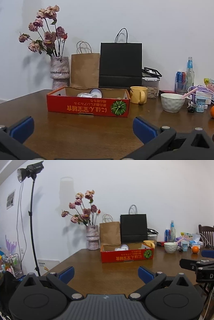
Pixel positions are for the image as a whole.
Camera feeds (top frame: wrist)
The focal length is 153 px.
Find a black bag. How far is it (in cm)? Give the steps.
Location: (120, 63)
Edge pixels: (99, 57), (141, 58)
Span in pixels = sqrt((141 - 99)^2 + (58 - 57)^2) = 42 px
True span ≈ 24.8 cm
Depth = focal length * true span / span in pixels = 153 * 24.8 / 42 = 90.3 cm
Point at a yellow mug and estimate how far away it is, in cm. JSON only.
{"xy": [139, 95], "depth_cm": 71.9}
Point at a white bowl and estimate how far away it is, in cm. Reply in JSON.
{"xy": [171, 102], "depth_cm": 55.2}
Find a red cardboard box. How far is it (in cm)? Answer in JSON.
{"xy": [87, 108], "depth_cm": 56.9}
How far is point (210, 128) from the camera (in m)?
0.368
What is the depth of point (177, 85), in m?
0.768
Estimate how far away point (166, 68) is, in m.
0.882
